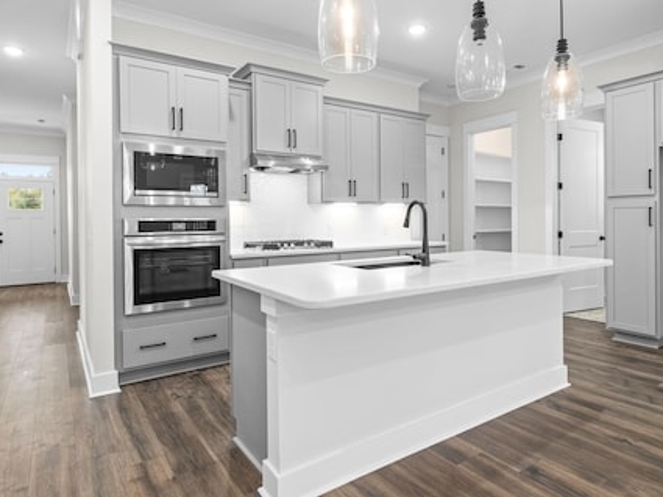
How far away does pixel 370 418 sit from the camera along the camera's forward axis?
2.32 m

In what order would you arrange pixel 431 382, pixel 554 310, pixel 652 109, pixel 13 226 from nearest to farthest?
pixel 431 382 < pixel 554 310 < pixel 652 109 < pixel 13 226

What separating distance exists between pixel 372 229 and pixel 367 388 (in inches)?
134

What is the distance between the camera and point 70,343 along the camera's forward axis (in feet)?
15.4

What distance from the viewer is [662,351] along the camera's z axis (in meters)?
4.07

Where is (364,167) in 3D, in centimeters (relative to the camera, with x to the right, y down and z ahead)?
(37, -91, 512)

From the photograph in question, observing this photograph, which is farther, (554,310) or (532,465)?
(554,310)

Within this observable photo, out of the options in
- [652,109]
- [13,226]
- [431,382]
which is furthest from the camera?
[13,226]

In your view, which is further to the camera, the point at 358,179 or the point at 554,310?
the point at 358,179

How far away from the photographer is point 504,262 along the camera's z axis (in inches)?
113

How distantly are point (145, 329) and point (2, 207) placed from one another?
7113 millimetres

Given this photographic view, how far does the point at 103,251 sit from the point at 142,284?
1.21 ft

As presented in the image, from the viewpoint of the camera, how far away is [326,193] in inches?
192

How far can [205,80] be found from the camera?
3.71 m

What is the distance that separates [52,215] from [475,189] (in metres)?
7.88

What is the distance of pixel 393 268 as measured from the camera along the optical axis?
8.82ft

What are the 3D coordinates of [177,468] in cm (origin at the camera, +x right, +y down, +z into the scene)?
(-74, 105, 236)

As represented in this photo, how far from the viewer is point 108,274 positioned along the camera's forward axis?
3377 millimetres

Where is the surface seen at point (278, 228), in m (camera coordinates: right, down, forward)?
(-0.54, -0.22, 4.86)

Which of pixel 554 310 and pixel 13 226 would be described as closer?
pixel 554 310

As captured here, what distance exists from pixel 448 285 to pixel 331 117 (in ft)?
10.5

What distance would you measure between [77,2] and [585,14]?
4320 mm

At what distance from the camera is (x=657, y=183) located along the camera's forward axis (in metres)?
3.99
